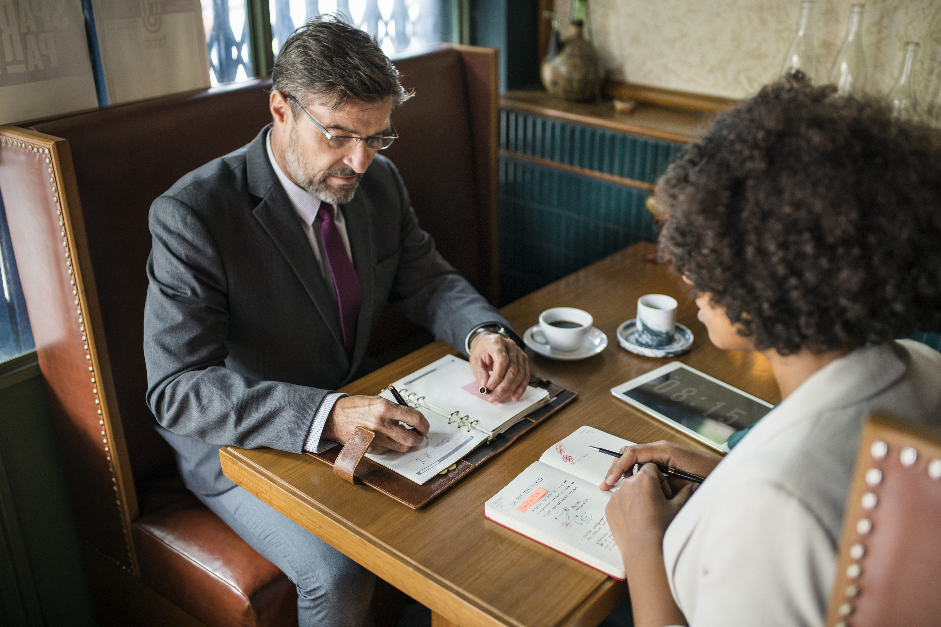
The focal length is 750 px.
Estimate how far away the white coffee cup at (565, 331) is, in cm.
162.8
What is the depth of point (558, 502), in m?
1.149
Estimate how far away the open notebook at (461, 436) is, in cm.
137.6
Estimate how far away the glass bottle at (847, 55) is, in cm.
216.2
